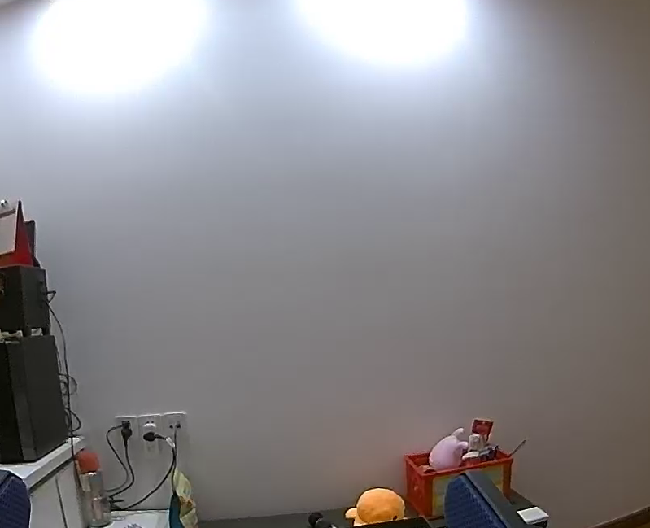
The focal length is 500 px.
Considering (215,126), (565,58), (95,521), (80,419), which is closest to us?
(95,521)

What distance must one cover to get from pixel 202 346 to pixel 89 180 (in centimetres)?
69.8

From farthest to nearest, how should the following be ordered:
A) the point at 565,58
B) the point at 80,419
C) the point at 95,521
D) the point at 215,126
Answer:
the point at 565,58, the point at 215,126, the point at 80,419, the point at 95,521

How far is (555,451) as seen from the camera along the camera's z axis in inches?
66.86

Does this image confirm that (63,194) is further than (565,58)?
No

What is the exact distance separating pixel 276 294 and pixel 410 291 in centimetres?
45.2

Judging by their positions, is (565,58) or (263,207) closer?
(263,207)

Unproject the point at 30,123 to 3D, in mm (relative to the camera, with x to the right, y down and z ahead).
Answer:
(-1055, -560, 1580)

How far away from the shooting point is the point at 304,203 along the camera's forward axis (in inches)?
65.66

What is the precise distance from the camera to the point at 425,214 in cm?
172.3

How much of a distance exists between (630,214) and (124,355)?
6.817ft

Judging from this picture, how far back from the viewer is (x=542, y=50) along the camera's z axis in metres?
1.90

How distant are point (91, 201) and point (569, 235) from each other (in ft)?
5.78

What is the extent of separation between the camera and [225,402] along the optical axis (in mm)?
1554

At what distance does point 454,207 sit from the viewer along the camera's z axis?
174.3cm

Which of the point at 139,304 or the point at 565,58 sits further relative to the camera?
the point at 565,58

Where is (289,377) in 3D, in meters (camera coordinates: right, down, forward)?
(-0.112, 0.367, 1.591)

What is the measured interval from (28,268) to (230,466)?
911mm

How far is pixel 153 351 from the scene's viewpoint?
1.54m

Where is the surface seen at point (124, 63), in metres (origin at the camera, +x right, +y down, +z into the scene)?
(-0.705, -0.769, 1.652)

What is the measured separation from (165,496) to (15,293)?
826 mm

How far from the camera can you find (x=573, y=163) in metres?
1.85

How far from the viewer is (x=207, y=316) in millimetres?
1579
